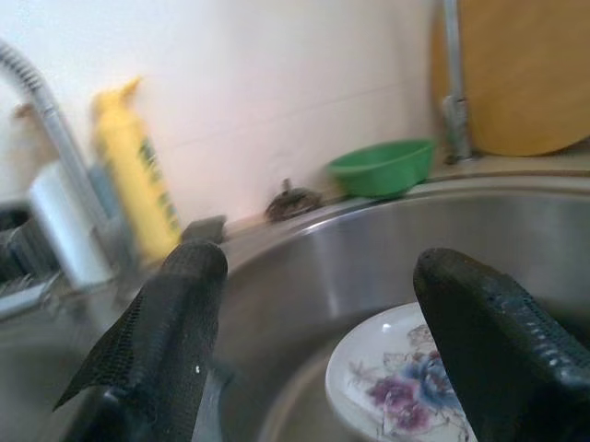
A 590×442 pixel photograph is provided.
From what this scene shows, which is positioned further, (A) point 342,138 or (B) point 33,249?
(A) point 342,138

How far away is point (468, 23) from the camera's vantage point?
0.492 meters

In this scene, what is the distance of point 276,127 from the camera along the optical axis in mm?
502

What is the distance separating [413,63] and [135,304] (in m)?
0.579

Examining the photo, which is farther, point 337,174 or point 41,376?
point 337,174

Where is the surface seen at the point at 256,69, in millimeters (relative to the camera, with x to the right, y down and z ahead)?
(-53, -193, 478)

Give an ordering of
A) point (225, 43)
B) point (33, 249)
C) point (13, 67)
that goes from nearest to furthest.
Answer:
point (13, 67)
point (33, 249)
point (225, 43)

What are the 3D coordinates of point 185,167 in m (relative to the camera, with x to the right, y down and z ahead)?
(-0.140, -0.067, 0.466)

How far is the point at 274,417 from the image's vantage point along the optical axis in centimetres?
38.4

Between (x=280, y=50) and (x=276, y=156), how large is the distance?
0.445 feet

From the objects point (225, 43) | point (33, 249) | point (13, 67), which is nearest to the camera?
point (13, 67)

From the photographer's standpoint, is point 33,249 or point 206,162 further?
point 206,162

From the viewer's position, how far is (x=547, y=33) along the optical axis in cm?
41.2

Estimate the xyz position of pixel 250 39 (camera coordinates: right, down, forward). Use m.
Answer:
(-0.060, -0.227, 0.468)

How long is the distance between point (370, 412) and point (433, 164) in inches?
12.87

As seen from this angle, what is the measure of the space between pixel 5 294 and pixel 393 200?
0.423 meters

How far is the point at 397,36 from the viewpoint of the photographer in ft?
1.756

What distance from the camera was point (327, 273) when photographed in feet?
1.481

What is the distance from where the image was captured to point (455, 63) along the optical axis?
0.465 meters

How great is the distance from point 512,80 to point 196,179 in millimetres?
406

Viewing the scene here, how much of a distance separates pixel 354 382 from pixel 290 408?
0.072 m

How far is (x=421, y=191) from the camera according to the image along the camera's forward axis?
0.449 meters

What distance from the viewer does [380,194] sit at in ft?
1.493
